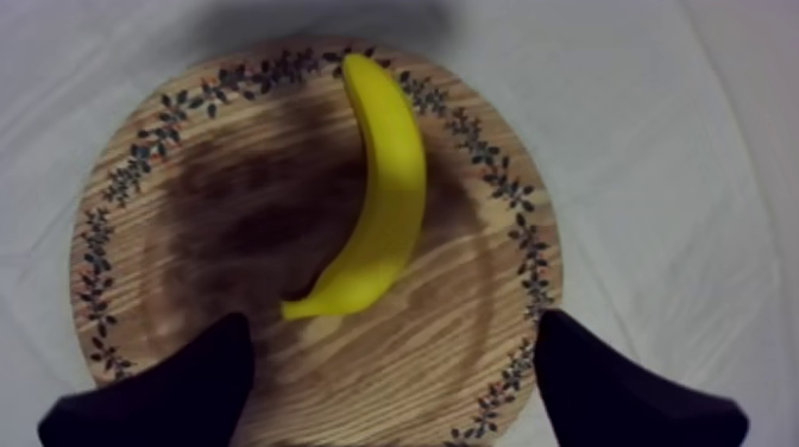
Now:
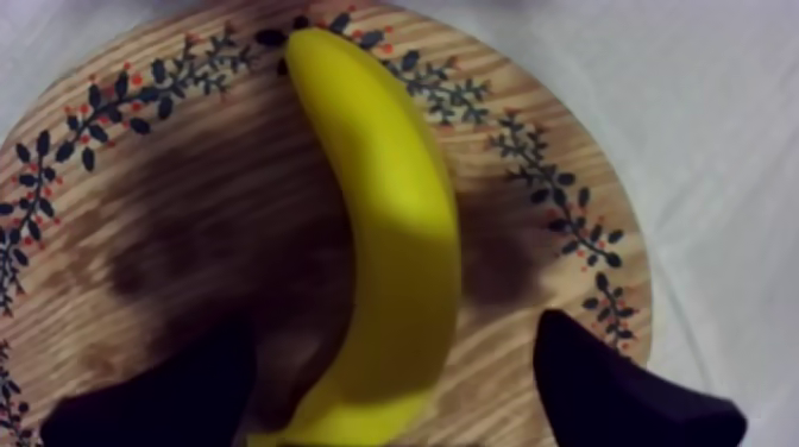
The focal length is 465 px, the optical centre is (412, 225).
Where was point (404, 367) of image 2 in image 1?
[391, 237]
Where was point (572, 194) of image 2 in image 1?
[498, 160]
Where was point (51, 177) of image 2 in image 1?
[183, 118]
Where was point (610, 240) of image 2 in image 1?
[525, 192]
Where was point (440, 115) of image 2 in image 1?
[419, 108]
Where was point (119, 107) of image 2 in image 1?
[238, 83]
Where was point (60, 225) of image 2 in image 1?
[181, 148]
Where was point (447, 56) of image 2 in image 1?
[425, 76]
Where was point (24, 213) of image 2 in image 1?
[157, 138]
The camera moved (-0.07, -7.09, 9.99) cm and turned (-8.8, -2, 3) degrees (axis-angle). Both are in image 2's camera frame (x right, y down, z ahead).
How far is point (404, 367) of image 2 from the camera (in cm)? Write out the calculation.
In image 1: (391, 237)
Lens distortion: small
Corrected for the turn = (391, 237) rotated by (8.8, 2, -3) degrees = (406, 166)
Shift in y = 166 - 367 = -201 px
Pixels from centre = 166 - 225 = -59 px
Depth = (focal length × move down - pixels from centre × move ahead) / shift = (465 × (-7.09) - (-59) × 9.99) / (-201) = (-3296.85 - (-589.41)) / (-201) = -2707.44 / (-201) = 13.5 cm
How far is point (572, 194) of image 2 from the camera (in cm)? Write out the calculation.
In image 1: (498, 160)
Lens distortion: small
Corrected for the turn = (498, 160) rotated by (8.8, 2, -3) degrees = (513, 79)
Shift in y = 79 - 194 = -115 px
Pixels from centre = 79 - 225 = -146 px
Depth = (focal length × move down - pixels from centre × move ahead) / shift = (465 × (-7.09) - (-146) × 9.99) / (-115) = (-3296.85 - (-1458.54)) / (-115) = -1838.31 / (-115) = 16.0 cm
